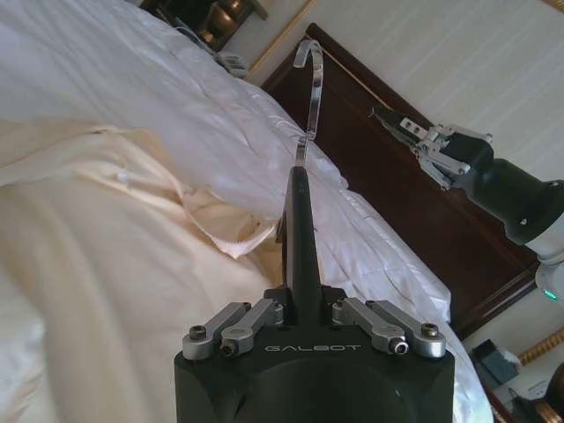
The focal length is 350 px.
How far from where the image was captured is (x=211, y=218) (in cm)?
48.2

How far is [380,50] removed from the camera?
81.35 inches

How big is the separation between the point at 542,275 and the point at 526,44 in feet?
6.259

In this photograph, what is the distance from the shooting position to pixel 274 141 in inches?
44.28

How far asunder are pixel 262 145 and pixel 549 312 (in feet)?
4.980

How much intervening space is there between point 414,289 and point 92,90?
947mm

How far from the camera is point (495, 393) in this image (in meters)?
1.404

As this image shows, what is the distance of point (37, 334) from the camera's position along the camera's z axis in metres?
0.167

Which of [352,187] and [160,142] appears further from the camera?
[352,187]

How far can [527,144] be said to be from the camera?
5.429ft

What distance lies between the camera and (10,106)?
35.1 centimetres

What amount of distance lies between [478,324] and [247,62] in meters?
2.222

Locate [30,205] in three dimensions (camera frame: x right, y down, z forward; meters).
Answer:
(-0.196, -0.008, 0.267)

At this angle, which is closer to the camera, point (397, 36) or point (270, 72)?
point (397, 36)

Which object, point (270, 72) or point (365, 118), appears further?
point (270, 72)

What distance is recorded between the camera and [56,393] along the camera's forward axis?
0.199 meters

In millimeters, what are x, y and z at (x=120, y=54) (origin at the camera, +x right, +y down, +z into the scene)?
(-352, -349, 743)

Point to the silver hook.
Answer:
(315, 91)
